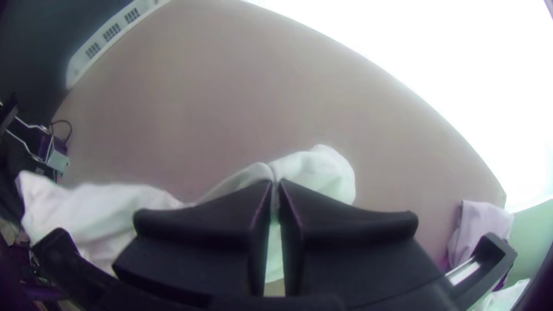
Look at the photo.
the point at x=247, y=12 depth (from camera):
17.4 inches.
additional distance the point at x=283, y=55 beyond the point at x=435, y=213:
5.5 inches.
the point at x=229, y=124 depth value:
12.0 inches.
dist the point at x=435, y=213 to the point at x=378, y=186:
5.1 inches.
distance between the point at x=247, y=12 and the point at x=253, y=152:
14.9 inches.
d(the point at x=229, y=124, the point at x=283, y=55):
6.9 inches.
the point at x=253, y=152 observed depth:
11.2 inches.
